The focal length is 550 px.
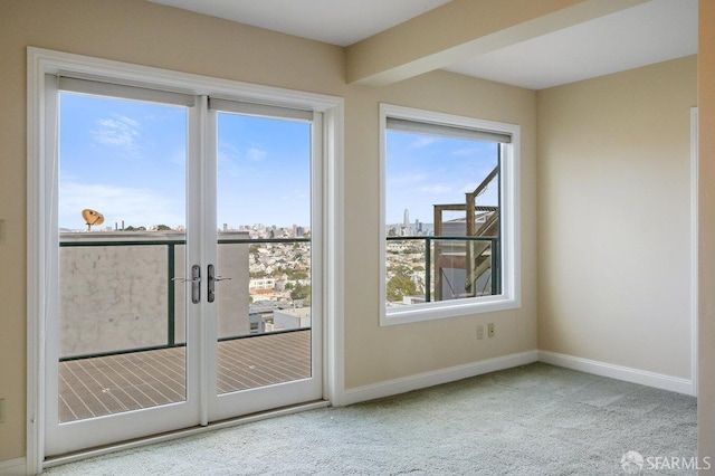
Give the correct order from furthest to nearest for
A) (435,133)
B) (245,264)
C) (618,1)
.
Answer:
(435,133) → (245,264) → (618,1)

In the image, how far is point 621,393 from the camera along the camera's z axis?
4.23m

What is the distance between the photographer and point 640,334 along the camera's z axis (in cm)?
452

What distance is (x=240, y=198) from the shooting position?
3693mm

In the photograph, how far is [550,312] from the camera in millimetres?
5191

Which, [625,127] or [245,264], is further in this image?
[625,127]

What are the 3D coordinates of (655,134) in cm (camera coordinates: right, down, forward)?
(241, -84, 441)

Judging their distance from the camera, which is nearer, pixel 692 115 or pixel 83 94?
pixel 83 94

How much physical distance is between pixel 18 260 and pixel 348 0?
7.51 ft

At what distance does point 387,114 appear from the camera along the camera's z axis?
13.9 feet

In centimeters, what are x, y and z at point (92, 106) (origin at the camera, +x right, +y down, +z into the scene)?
(-154, -76, 316)

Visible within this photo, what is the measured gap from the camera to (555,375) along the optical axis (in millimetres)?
4719

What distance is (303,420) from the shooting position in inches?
144

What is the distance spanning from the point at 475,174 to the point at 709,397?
3.15 m

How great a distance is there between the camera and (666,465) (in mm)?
2973

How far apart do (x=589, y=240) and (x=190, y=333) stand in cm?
348

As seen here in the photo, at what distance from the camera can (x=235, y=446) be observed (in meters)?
3.21

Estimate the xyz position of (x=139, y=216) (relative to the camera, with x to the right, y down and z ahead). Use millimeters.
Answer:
(-1330, -133, 3322)

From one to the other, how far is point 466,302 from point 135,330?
2.79 m

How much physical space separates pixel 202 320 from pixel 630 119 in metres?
3.78

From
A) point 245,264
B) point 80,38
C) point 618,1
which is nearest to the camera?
point 618,1

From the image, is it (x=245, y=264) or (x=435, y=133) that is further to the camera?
(x=435, y=133)

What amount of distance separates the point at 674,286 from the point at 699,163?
2.52 m
